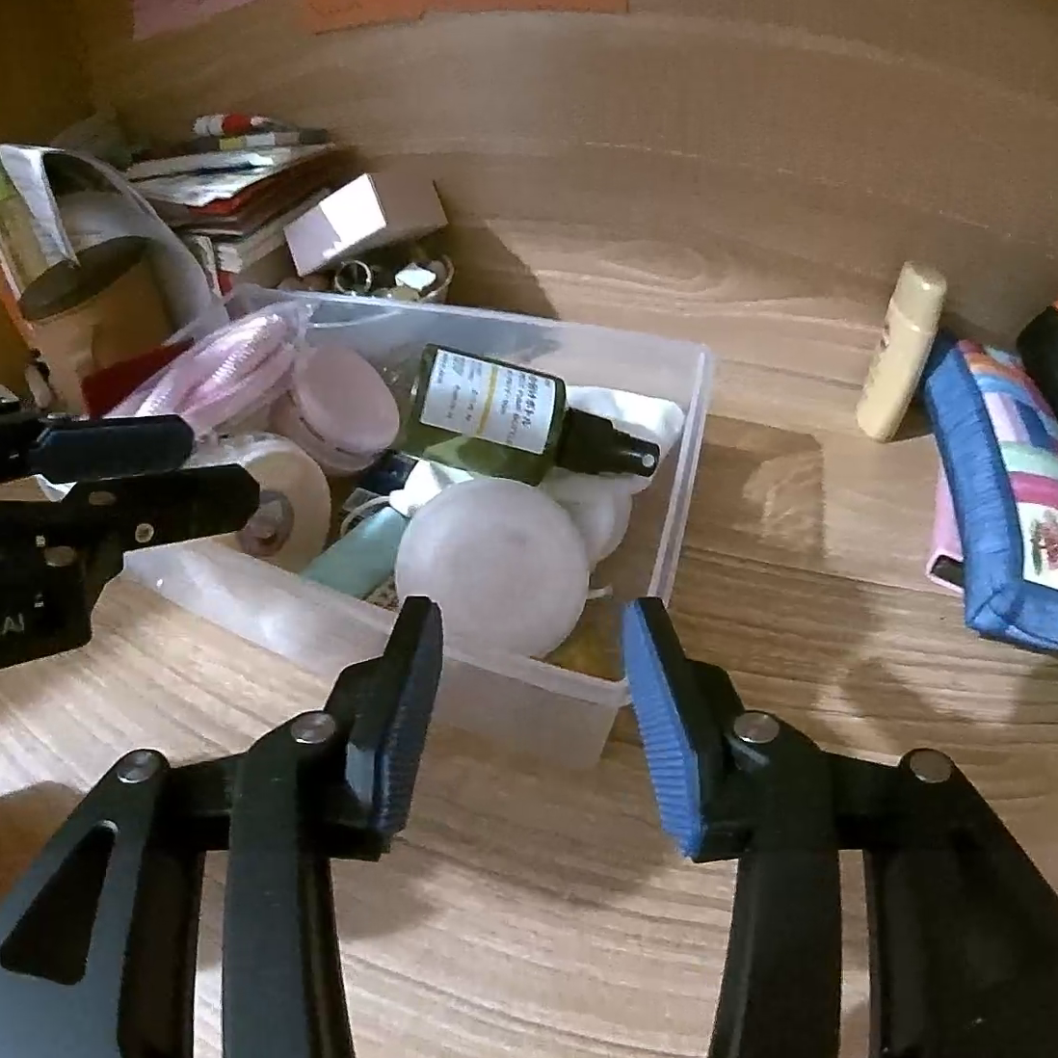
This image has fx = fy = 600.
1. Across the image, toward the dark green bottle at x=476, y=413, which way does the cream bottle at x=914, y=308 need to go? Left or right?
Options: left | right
left
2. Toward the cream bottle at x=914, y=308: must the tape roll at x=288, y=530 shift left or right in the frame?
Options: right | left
right
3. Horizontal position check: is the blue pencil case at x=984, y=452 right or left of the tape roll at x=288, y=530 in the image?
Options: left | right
right
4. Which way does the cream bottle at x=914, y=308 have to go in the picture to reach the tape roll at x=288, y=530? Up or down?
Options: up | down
down
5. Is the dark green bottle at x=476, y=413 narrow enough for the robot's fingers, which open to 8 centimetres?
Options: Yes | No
Yes
